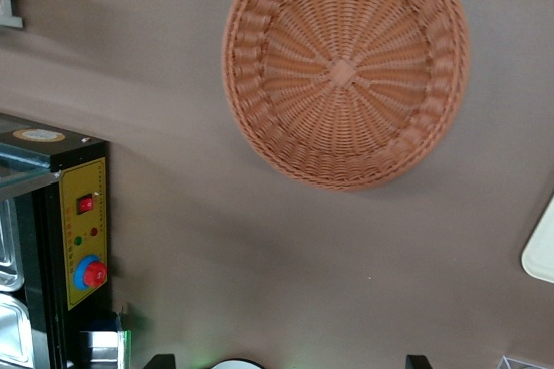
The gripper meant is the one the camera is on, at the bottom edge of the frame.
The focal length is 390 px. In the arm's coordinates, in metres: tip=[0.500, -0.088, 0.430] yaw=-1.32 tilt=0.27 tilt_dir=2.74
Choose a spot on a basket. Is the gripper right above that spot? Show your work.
Basket: at (345, 80)
Spot straight below the gripper: (359, 168)
Gap right in the picture ≈ -0.022 m
Gap up in the picture ≈ 0.111 m
Picture right, in the arm's axes = (cos(yaw), sin(yaw)) = (cos(-1.32), sin(-1.32)) = (0.248, -0.969)
Picture up, in the arm's axes = (-sin(yaw), cos(yaw)) = (0.969, 0.248)
Move = gap right × picture right + gap up × picture up = -0.022 × (0.248, -0.969) + 0.111 × (0.969, 0.248) = (0.102, 0.049) m
New position = tip + move = (0.500, -0.088) + (0.102, 0.049) = (0.602, -0.039) m
Distance to move = √(0.102² + 0.049²) = 0.113 m
Lined up (within 0.02 m)? 0.113 ≥ 0.02, so no
